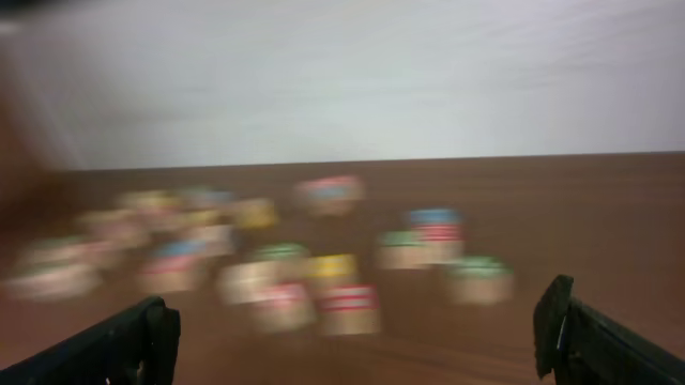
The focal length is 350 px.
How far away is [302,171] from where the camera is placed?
0.676 m

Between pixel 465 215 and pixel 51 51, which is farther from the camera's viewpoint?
pixel 51 51

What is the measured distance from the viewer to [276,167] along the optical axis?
72.8 cm

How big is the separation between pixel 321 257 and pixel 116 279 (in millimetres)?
287

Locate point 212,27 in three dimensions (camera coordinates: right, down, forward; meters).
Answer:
(-0.237, -0.306, 0.643)

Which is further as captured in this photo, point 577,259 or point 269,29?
point 269,29

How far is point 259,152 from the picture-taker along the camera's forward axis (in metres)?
0.752

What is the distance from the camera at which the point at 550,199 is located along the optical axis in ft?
1.434

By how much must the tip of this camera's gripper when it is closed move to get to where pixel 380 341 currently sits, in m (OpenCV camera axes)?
(0.036, 0.095, 0.205)

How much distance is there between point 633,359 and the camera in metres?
0.063

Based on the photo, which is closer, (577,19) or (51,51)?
(577,19)

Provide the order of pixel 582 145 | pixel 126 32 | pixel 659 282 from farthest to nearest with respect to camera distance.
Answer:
pixel 126 32
pixel 582 145
pixel 659 282

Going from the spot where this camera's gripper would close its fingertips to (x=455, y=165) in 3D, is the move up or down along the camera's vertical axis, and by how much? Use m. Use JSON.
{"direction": "up", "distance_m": 0.079}

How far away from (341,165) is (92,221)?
490 mm

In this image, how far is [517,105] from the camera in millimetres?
529

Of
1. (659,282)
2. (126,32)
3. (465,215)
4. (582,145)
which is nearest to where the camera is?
(659,282)

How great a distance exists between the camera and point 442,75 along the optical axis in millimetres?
546

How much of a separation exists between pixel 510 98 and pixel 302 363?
1.545 feet

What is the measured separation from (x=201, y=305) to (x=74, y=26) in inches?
29.71

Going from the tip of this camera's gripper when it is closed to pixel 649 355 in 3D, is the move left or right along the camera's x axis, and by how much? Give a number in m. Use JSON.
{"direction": "right", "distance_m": 0.055}

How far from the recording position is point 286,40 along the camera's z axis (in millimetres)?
606

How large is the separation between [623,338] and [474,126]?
54.3 centimetres

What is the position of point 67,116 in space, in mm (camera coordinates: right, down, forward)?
(-725, -202, 918)

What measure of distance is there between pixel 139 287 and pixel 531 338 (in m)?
0.441

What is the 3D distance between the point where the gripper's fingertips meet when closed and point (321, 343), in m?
0.238

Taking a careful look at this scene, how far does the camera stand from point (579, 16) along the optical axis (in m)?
0.451

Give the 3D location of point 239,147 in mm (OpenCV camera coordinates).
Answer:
(-221, -98, 764)
